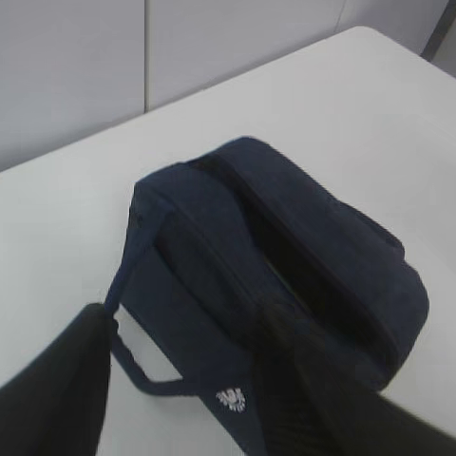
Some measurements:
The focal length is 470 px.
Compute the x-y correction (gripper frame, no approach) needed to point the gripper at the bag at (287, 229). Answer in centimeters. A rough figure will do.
8cm to the right; 6cm down

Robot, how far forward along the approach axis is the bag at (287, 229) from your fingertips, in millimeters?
~211mm

